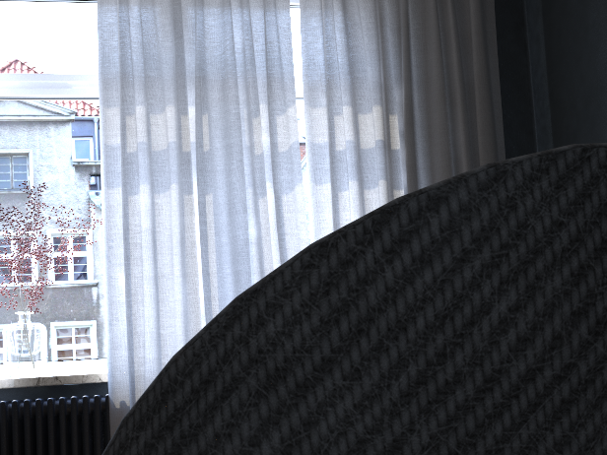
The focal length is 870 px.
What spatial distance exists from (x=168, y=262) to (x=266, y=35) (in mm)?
1111

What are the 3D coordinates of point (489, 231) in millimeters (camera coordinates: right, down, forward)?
(75, 2, 349)

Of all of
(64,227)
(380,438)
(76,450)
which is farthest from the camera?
(64,227)

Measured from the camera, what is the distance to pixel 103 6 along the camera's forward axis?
401 cm

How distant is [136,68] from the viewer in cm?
397

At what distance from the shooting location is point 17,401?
12.0 feet

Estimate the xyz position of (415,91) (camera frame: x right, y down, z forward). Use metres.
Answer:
(0.52, -0.63, 4.09)

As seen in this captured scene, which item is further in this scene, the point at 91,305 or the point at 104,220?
the point at 91,305

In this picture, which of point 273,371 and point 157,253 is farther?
point 157,253

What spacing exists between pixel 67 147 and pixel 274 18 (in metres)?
1.15

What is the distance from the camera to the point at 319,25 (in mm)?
4111

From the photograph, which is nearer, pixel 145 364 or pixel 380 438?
pixel 380 438

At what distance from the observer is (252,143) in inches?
154

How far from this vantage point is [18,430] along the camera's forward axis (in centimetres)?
365

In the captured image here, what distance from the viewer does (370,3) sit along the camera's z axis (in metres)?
4.16

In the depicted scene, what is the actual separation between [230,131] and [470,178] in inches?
142

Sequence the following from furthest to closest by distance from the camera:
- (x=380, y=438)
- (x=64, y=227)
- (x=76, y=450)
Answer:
(x=64, y=227) → (x=76, y=450) → (x=380, y=438)

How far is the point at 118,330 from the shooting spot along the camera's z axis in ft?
12.3

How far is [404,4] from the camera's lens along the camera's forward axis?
4127 millimetres

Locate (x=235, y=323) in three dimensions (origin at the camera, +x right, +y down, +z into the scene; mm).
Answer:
(-28, 40, 366)

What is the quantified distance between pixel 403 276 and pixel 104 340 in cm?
392

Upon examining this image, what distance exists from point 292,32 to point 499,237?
4267mm

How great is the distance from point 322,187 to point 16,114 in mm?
1491
